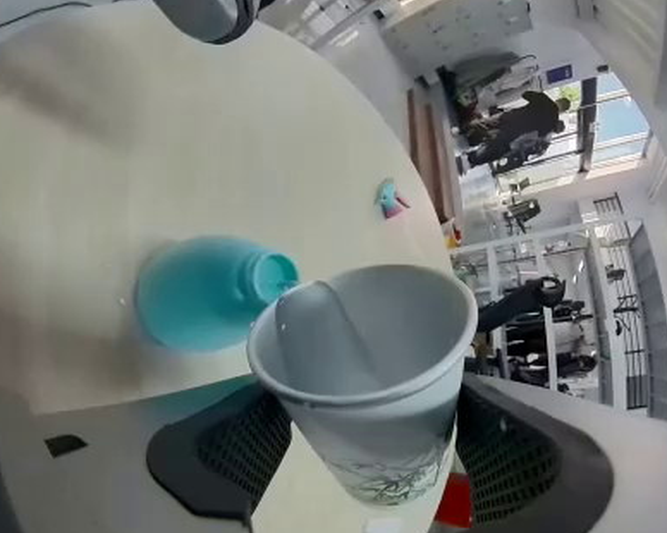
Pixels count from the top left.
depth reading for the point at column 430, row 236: 62.2 cm
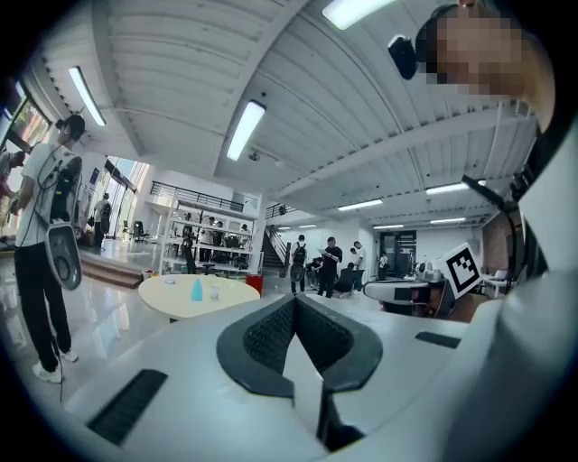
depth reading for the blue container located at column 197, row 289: 77.1 cm
